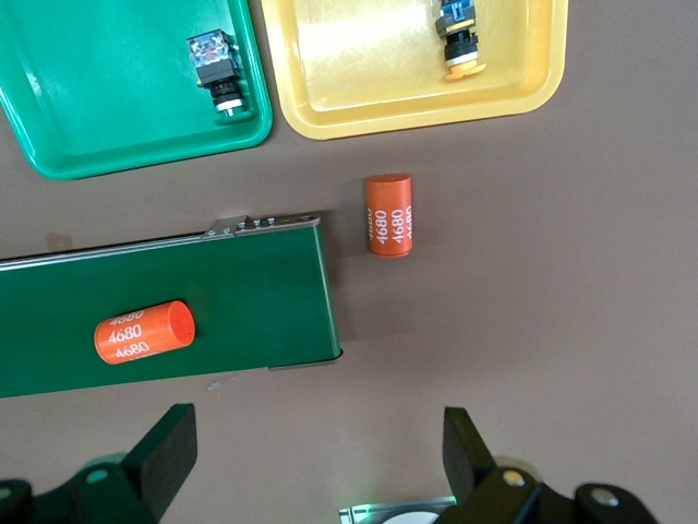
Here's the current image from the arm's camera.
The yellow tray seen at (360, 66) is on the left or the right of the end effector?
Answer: right
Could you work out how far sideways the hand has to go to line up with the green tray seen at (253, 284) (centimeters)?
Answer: left: 8.5 centimeters
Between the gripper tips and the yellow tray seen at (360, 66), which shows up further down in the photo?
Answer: the gripper tips
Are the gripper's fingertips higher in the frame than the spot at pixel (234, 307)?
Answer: no
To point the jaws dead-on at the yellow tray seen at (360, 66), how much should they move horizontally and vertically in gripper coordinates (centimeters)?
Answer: right: 2.2 centimeters, up: 22.2 centimeters
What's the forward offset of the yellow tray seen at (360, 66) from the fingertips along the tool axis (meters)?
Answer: 0.272 meters
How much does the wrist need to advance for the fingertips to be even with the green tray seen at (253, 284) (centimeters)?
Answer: 26.4 centimeters
